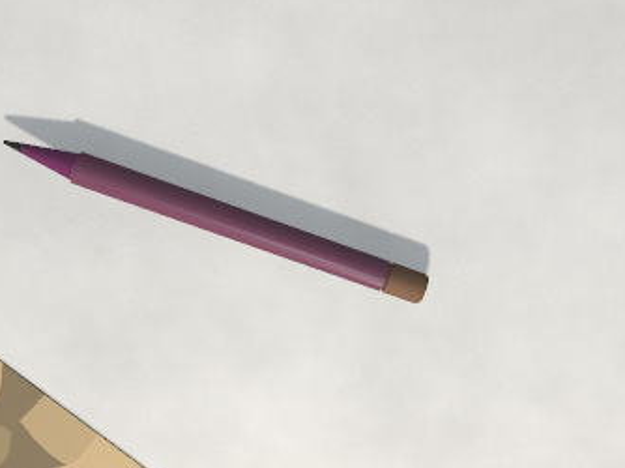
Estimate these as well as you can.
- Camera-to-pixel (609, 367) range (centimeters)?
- The camera is 28.3 cm from pixel (609, 367).
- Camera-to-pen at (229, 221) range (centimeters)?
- The camera is 27.1 cm from the pen at (229, 221).
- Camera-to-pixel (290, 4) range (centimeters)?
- The camera is 25.3 cm from pixel (290, 4).
